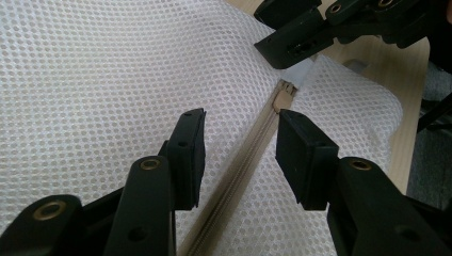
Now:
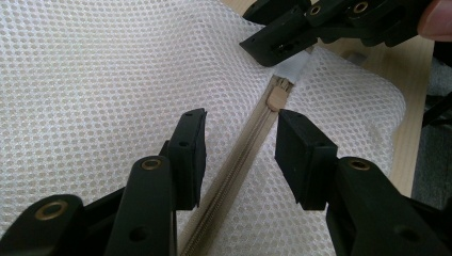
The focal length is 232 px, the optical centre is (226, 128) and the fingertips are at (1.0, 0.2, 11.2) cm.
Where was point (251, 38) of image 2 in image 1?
[267, 39]
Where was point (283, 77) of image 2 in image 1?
[288, 81]
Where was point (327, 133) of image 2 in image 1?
[329, 135]
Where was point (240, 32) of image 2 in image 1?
[253, 34]
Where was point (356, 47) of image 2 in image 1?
[358, 56]
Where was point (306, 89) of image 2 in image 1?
[309, 94]
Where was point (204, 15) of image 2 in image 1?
[215, 18]
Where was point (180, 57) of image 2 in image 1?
[192, 58]
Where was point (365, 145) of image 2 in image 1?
[364, 147]
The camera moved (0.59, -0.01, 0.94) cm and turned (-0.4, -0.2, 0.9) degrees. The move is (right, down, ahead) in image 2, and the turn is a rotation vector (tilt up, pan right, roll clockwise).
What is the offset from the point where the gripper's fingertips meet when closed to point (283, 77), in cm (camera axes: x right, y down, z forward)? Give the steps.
Same point in image 1: (288, 81)
Lens distortion: small
Corrected for the turn = (288, 81) rotated by (0.4, 0.2, -0.9) degrees = (288, 78)
Shift in x = 288 - 283 = 5 px, too small to triangulate
Estimated depth ~ 14.5 cm
Right of the camera = (x - centre x) * depth / focal length = (283 - 226) * 14.5 / 232 = 3.6 cm
Down from the camera = (y - centre y) * depth / focal length = (77 - 128) * 14.5 / 232 = -3.2 cm
From the fingertips = (right, down, depth) - fingertips = (3.6, -3.2, 14.5) - (1.0, 0.2, 11.2) = (2.6, -3.4, 3.3) cm
Would closing now pinch that exact spot? no
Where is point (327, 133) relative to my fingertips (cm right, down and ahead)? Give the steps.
Same point in image 1: (329, 135)
Lens distortion: small
Corrected for the turn = (329, 135) rotated by (0.4, 0.2, -0.9) degrees = (330, 132)
Shift in x = 330 - 327 = 3 px, too small to triangulate
Estimated depth ~ 13.4 cm
Right of the camera = (x - centre x) * depth / focal length = (327 - 226) * 13.4 / 232 = 5.8 cm
Down from the camera = (y - centre y) * depth / focal length = (133 - 128) * 13.4 / 232 = 0.3 cm
From the fingertips = (right, down, depth) - fingertips = (5.8, 0.3, 13.4) - (1.0, 0.2, 11.2) = (4.8, 0.1, 2.2) cm
Would closing now pinch that exact spot? no
